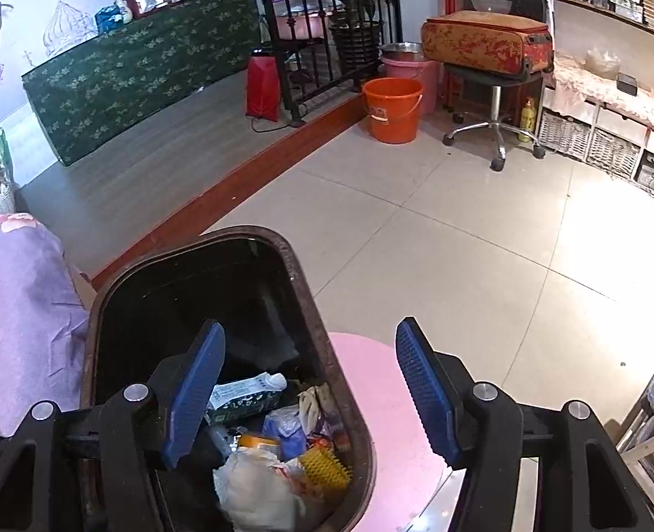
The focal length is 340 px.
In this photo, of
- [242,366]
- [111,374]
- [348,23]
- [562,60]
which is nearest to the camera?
[111,374]

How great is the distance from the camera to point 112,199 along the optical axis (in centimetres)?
140.3

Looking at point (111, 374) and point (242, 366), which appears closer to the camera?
point (111, 374)

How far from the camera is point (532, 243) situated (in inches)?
41.96

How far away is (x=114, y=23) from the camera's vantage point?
68.20 inches

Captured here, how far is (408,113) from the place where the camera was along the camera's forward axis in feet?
4.882

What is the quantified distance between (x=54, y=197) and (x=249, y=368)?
1985 millimetres

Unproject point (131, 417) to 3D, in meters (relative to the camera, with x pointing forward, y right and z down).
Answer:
(0.064, -0.044, 0.036)

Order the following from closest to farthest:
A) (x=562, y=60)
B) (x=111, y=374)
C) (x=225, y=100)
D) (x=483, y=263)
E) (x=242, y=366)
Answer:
(x=111, y=374) → (x=242, y=366) → (x=483, y=263) → (x=562, y=60) → (x=225, y=100)

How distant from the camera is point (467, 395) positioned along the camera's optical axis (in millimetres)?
77

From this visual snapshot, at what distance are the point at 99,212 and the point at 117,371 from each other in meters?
1.410

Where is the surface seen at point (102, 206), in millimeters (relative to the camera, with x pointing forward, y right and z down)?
(1379, -1079, -269)

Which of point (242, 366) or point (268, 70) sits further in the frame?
point (268, 70)

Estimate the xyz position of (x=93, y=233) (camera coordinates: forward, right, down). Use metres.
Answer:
(1.237, -1.008, -0.122)

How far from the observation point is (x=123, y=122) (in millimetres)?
2002

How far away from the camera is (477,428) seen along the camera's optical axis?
6.9cm

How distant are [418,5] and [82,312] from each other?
230.6 cm

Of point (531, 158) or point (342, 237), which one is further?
point (531, 158)

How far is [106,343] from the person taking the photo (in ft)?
0.919

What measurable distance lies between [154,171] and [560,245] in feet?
5.944

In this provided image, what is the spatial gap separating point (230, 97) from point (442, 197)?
62.83 inches

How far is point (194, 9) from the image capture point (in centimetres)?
195.7

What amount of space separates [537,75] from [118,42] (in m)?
2.531
